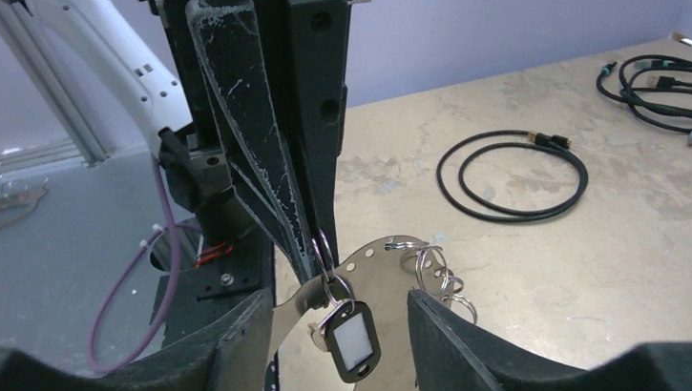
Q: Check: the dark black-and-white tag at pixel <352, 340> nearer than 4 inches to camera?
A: Nope.
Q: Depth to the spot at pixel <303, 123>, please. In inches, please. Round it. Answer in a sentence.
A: The spot at pixel <303, 123> is at a depth of 6 inches.
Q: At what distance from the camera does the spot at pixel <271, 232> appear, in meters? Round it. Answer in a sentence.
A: From the lens, the spot at pixel <271, 232> is about 0.19 meters away.
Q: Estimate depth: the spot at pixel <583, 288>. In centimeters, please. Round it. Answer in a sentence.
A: The camera sees the spot at pixel <583, 288> at a depth of 37 centimeters.
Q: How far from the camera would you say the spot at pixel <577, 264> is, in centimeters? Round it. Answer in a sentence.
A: The spot at pixel <577, 264> sits 39 centimeters from the camera.
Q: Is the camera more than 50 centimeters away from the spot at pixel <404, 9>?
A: Yep.
